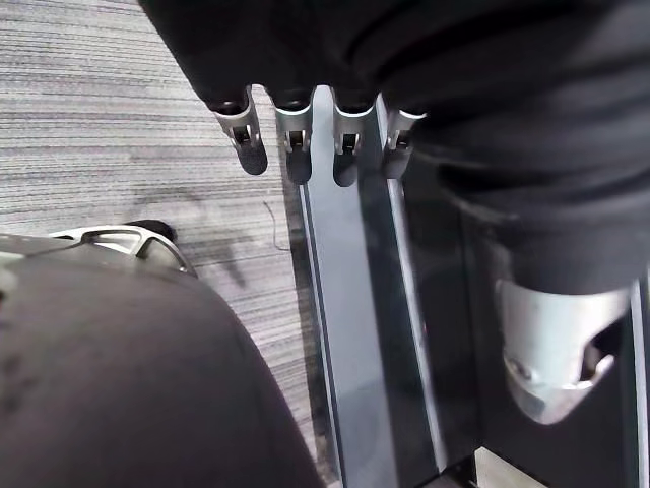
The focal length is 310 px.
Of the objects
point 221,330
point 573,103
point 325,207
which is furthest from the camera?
point 325,207

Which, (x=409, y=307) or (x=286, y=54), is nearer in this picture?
(x=286, y=54)

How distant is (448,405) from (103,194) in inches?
29.05

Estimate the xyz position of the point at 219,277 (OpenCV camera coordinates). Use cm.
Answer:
(-21.6, 4.4, 58.7)

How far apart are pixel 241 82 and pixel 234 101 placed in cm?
1.4

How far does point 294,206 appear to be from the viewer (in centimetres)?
64.4

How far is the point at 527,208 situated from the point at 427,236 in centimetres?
54.6

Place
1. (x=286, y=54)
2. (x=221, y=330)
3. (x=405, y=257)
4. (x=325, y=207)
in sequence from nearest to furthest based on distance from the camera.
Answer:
(x=286, y=54), (x=221, y=330), (x=325, y=207), (x=405, y=257)

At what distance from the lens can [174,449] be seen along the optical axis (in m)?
0.06

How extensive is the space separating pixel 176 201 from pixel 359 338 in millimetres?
408

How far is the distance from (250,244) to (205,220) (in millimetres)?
92

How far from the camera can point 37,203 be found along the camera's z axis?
1.574 feet

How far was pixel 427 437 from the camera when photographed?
604 millimetres

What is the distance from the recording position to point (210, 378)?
8.4 centimetres

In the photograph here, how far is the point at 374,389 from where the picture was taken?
0.56m

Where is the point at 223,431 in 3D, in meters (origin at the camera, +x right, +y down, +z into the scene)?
(-0.025, 0.040, 0.070)

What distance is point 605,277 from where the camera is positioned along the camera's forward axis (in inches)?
2.73

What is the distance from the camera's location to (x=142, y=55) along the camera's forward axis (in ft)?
1.78

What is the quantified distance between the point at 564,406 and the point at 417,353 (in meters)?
0.52

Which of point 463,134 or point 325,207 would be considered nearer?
point 463,134

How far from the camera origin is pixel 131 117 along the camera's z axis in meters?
0.53

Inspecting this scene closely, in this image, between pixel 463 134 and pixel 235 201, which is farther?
pixel 235 201

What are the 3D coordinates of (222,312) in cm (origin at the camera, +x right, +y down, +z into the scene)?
(-4.7, 2.5, 13.0)
